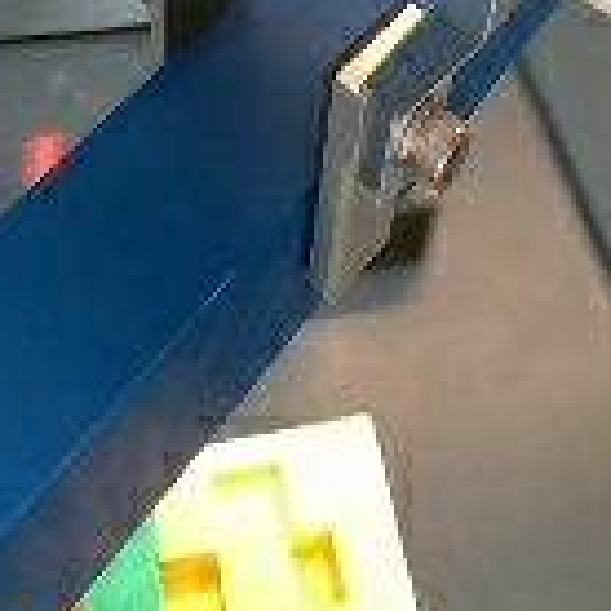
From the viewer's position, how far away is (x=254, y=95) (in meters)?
0.149

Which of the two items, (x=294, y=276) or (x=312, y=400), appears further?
(x=312, y=400)

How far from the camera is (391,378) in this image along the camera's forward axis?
49.6 centimetres

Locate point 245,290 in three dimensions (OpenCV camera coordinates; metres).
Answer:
(-0.012, -0.002, 0.136)

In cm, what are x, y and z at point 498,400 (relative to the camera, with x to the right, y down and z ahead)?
(13.2, 5.0, 50.0)

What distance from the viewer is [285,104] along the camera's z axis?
0.149 metres

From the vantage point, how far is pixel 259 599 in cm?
36.3

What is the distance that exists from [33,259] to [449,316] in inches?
16.97

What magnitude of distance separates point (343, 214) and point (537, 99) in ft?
1.861

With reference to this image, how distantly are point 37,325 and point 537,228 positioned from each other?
51.6 centimetres

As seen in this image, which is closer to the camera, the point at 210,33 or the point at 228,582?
the point at 210,33

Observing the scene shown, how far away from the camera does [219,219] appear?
0.135 metres

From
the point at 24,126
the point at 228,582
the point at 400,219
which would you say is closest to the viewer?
the point at 228,582

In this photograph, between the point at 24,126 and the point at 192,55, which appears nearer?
the point at 192,55

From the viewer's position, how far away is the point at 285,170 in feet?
0.462

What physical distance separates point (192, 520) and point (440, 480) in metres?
0.175

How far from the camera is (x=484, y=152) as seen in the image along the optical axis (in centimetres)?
61.0

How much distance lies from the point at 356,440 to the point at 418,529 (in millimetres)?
74

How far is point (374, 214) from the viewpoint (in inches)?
5.48

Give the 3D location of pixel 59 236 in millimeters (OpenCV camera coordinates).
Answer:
(-47, -10, 129)

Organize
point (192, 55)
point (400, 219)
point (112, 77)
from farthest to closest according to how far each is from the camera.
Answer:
point (112, 77) > point (400, 219) > point (192, 55)

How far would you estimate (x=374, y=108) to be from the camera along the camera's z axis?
119mm

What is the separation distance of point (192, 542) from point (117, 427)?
26.3cm
